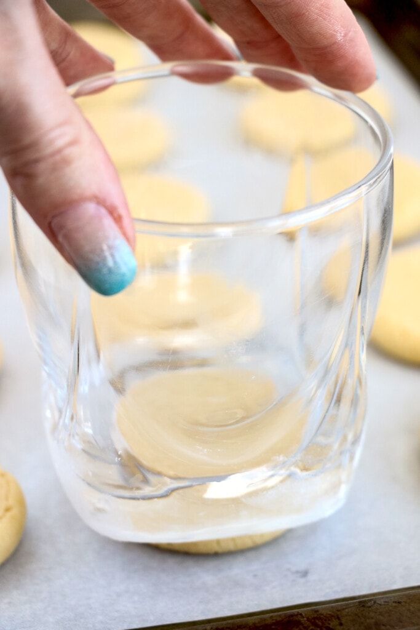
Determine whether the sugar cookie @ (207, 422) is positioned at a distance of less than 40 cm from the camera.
Yes
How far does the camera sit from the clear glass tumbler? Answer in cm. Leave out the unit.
28.6
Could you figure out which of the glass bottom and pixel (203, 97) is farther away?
pixel (203, 97)
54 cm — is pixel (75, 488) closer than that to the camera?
Yes
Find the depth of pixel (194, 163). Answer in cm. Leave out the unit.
35.7
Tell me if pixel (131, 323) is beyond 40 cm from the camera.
No
